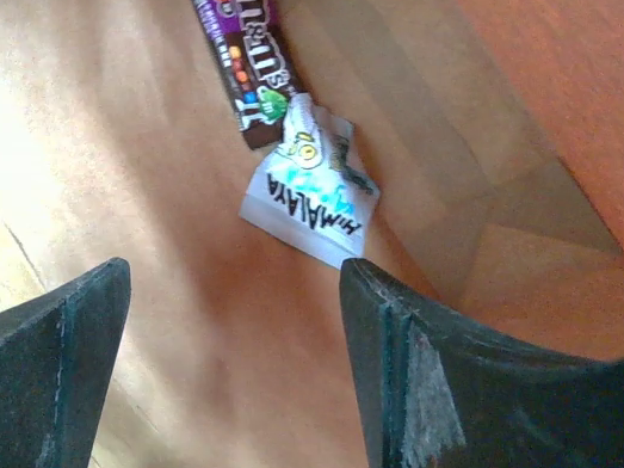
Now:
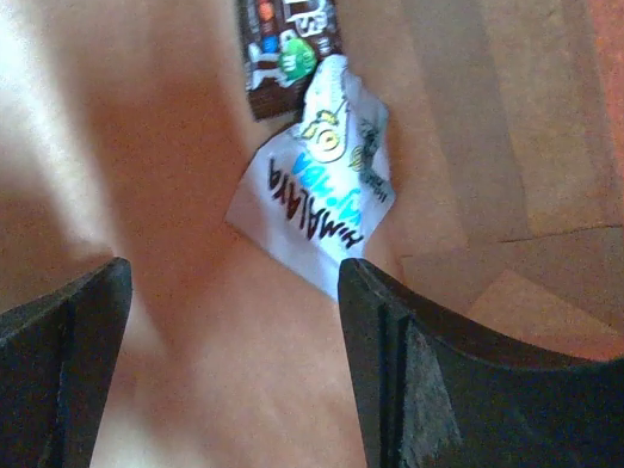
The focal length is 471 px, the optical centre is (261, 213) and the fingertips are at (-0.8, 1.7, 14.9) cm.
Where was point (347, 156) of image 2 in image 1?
[326, 161]
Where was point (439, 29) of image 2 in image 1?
[370, 58]
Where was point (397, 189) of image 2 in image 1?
[378, 182]
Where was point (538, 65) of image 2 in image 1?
[446, 59]
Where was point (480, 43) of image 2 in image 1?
[401, 58]
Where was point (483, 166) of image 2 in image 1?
[436, 144]
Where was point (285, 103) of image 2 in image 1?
[272, 135]
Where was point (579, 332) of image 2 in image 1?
[567, 260]
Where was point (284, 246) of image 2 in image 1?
[292, 234]
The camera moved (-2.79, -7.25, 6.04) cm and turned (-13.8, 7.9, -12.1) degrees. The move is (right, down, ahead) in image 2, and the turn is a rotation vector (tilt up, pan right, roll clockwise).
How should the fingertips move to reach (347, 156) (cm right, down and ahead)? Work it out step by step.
Match in image 1: (326, 161)
Lens distortion: small
With the camera's turn undone = (326, 161) rotated by (13.8, -7.9, 12.1) degrees = (285, 52)
Parallax in y = 52 - 156 = -104 px
Pixels from centre = 52 - 213 = -161 px
Depth = (focal length * move down - pixels from centre * move ahead) / parallax = (471 * (-7.25) - (-161) * 6.04) / (-104) = (-3414.75 - (-972.44)) / (-104) = -2442.31 / (-104) = 23.5 cm
Right of the camera = (x - centre x) * depth / focal length = (347 - 261) * 23.5 / 471 = 4.3 cm
Down from the camera = (y - centre y) * depth / focal length = (156 - 213) * 23.5 / 471 = -2.8 cm
From the fingertips = (right, down, depth) - fingertips = (4.3, -2.8, 23.5) - (-0.8, 1.7, 14.9) = (5.1, -4.5, 8.6) cm
If I closed now, would that point be between the fingertips? no
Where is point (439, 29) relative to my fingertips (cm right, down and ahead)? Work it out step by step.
Match in image 1: (370, 58)
Lens distortion: small
With the camera's turn undone = (370, 58) rotated by (13.8, -7.9, 12.1) degrees = (356, -51)
Parallax in x = 356 - 439 = -83 px
Pixels from centre = 356 - 261 = 95 px
Depth = (focal length * move right - pixels from centre * move ahead) / parallax = (471 * (-2.79) - 95 * 6.04) / (-83) = (-1314.09 - 573.8) / (-83) = -1887.89 / (-83) = 22.7 cm
Right of the camera: about 8.7 cm
Down from the camera: about -9.0 cm
From the fingertips = (right, down, depth) - fingertips = (8.7, -9.0, 22.7) - (-0.8, 1.7, 14.9) = (9.5, -10.7, 7.8) cm
If I closed now, would that point be between the fingertips? no
